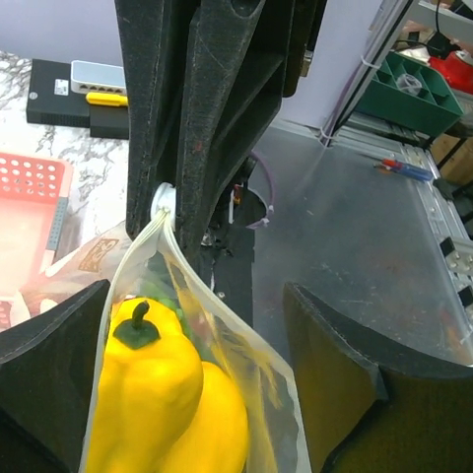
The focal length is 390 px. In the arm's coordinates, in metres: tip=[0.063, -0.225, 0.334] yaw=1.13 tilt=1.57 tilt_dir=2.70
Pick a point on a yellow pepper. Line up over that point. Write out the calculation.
Yellow pepper: pixel (150, 379)
Where the gripper would land: (126, 457)
Gap right in the image ≈ -0.012 m (measured parallel to the ground, though from here the point appears right of the landing spot)
Gap up in the image ≈ -0.027 m (measured parallel to the ground, though from here the point appears above the landing spot)
Image right, in the arm's axes = (cos(yaw), sin(yaw)) = (cos(1.13), sin(1.13)) = (0.427, 0.904)
Image up, in the arm's axes = (-sin(yaw), cos(yaw)) = (-0.904, 0.427)
Move = gap right × image right + gap up × image up = -0.012 × (0.427, 0.904) + (-0.027) × (-0.904, 0.427) = (0.019, -0.022) m
Target = tip + move = (0.063, -0.225) + (0.019, -0.022) = (0.082, -0.247) m
Distance to move = √(0.019² + (-0.022)²) = 0.029 m
Lined up before moving (within 0.02 m)? 0.029 ≥ 0.02, so no
